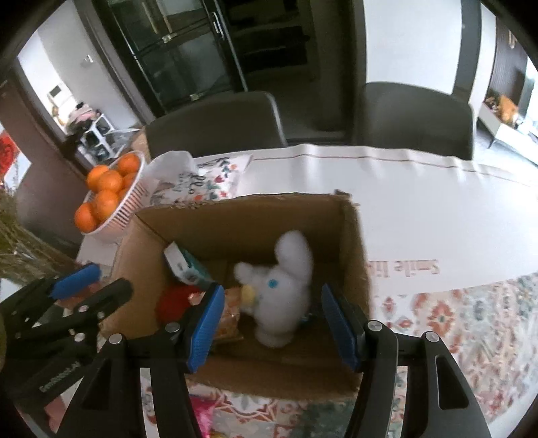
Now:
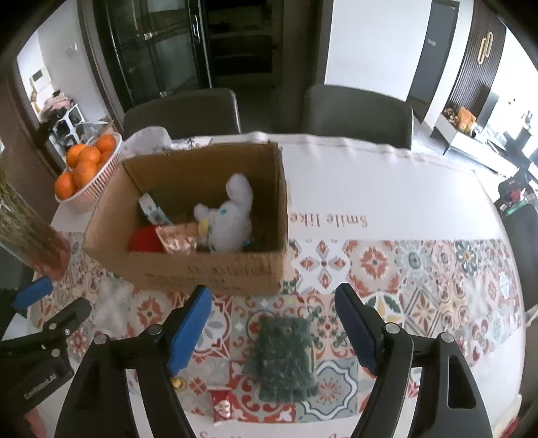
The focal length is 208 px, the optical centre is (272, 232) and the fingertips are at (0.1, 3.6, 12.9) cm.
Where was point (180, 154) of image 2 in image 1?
[209, 206]
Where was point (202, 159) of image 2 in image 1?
[241, 212]
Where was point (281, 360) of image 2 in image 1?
[329, 433]
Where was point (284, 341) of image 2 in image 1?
[337, 416]
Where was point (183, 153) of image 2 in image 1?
[213, 204]
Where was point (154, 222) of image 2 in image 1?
[186, 282]
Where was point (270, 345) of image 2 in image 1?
[321, 419]
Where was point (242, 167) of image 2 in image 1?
[297, 221]
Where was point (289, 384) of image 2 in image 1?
out of view
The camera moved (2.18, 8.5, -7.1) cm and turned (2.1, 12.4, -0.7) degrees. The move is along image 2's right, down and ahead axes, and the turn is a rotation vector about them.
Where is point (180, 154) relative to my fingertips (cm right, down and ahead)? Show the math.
Same point in image 1: (209, 206)
Lens distortion: too large to triangulate
Depth by eye: about 23.8 cm
Right of the camera: about -11.9 cm
Down from the camera: about -10.1 cm
Offset = (right, down, depth) - fingertips = (-11.9, -10.1, 23.8) - (0.1, 3.6, 12.9) = (-12.0, -13.7, 10.9) cm
Between the fingers? no
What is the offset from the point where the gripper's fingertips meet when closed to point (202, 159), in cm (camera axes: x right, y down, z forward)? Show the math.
Same point in image 1: (241, 212)
Lens distortion: too large to triangulate
Depth by eye: about 24.8 cm
Right of the camera: about -9.1 cm
Down from the camera: about -9.5 cm
Offset = (right, down, depth) - fingertips = (-9.1, -9.5, 24.8) - (0.1, 3.6, 12.9) = (-9.2, -13.1, 11.9) cm
Between the fingers? no
